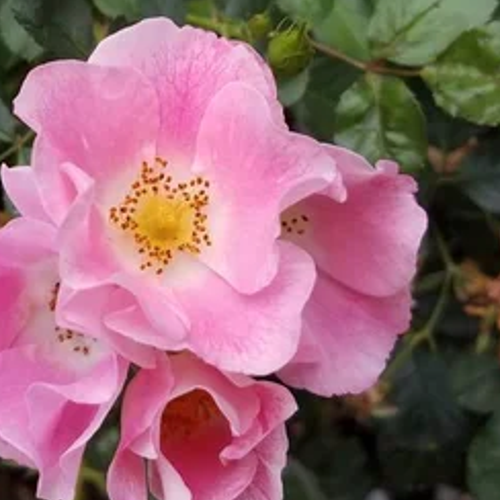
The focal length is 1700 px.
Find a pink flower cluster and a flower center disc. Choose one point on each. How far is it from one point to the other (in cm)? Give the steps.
Pink flower cluster: pixel (130, 289), depth ≈ 31.6 cm
Flower center disc: pixel (162, 216), depth ≈ 34.6 cm
Offset in the image plane ≈ 1.5 cm
Depth offset = 34.6 - 31.6 = 3.0 cm
Straight-line distance = √(offset in the image plane² + depth offset²) = √(1.5² + 3.0²) = 3.4 cm
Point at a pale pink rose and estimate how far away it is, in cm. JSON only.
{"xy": [173, 195], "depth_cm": 34.8}
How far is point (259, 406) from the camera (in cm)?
32.5
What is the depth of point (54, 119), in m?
0.325
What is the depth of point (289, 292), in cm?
32.1
